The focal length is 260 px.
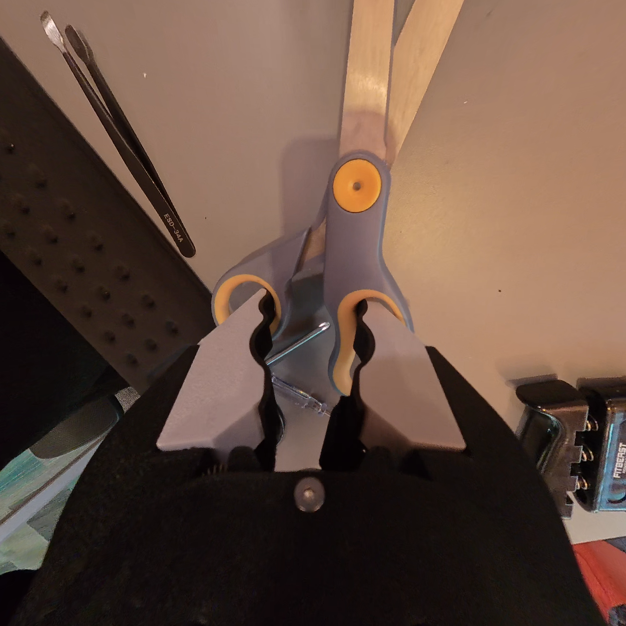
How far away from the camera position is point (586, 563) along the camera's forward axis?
94.8 centimetres

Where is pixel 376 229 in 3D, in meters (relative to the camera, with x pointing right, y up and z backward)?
(0.024, 0.032, -0.100)

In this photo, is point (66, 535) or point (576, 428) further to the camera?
point (576, 428)

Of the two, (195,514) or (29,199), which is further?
(29,199)

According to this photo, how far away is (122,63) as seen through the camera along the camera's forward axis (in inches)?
5.39

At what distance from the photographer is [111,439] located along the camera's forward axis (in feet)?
0.20

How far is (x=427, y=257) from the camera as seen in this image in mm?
141

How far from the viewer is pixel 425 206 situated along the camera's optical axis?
0.13 m

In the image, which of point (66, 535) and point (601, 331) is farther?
point (601, 331)

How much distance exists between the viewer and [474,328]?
0.489ft

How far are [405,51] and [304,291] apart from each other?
0.369ft

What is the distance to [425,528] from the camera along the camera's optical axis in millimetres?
45

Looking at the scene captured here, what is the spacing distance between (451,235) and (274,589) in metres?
0.15

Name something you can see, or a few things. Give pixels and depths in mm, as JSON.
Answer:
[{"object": "dotted black mat", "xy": [67, 220], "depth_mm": 154}, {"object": "blades", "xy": [365, 84], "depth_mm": 90}]

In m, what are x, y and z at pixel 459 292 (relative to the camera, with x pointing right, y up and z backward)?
(0.081, 0.011, -0.144)

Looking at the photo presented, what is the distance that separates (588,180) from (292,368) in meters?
0.18

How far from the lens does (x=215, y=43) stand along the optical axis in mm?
126

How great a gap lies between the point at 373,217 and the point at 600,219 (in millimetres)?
111
